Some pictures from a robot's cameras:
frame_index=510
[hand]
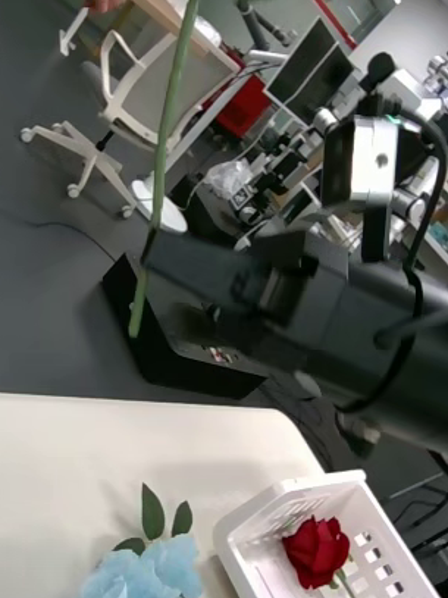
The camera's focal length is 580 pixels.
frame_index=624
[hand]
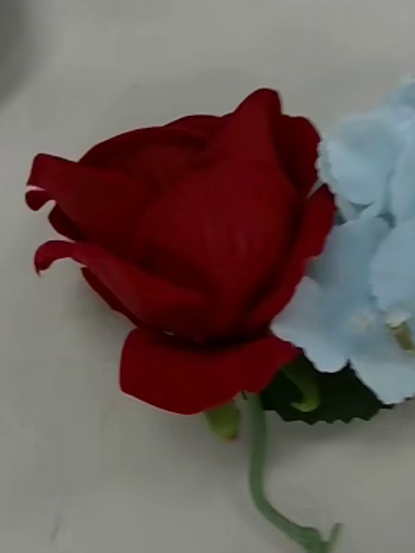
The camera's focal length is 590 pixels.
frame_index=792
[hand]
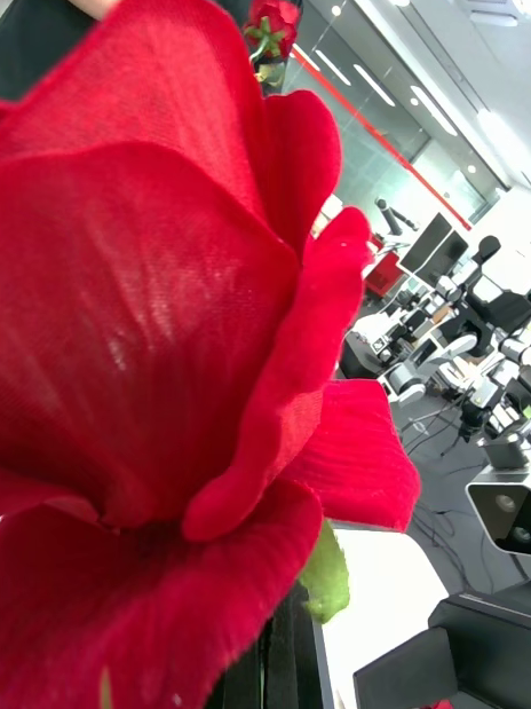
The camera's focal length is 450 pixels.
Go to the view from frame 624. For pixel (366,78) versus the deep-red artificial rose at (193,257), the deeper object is pixel (366,78).
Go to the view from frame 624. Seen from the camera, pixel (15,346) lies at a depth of 0.2m.
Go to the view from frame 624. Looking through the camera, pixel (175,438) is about 0.2m away.
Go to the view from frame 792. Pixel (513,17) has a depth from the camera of 4.3m.
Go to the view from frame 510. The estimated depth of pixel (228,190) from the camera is 4.6m.
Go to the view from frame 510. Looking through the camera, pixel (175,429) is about 0.8m away.
